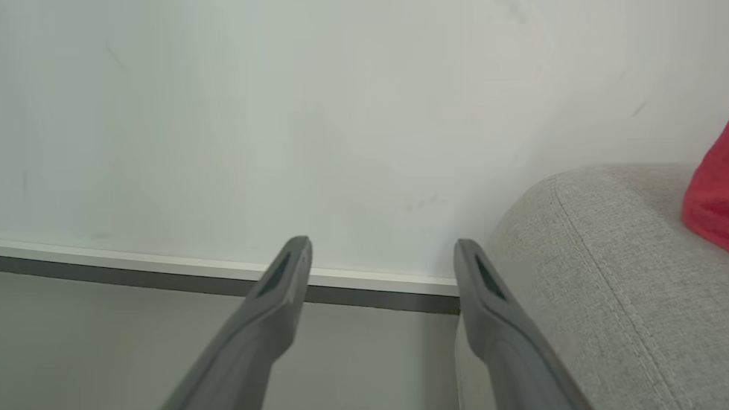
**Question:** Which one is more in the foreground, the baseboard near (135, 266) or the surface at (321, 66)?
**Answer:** It's the surface at (321, 66).

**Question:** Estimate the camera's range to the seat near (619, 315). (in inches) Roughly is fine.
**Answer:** I'd say 7 in.

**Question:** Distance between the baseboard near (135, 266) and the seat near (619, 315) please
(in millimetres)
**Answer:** ~642 mm

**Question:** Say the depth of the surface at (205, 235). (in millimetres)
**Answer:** Somewhere near 548 mm.

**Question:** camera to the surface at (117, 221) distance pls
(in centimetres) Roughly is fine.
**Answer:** Roughly 55 cm from the viewpoint.

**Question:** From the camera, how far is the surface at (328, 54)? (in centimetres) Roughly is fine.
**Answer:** Approximately 39 cm.

